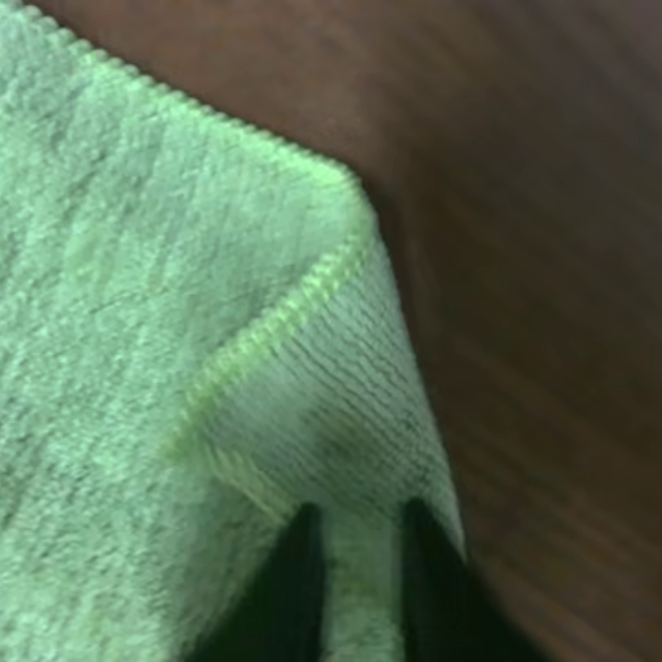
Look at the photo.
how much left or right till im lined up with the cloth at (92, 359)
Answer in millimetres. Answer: left by 46 millimetres
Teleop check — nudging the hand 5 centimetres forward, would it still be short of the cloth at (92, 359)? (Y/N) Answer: N
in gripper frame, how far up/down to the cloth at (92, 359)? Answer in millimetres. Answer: up by 22 millimetres
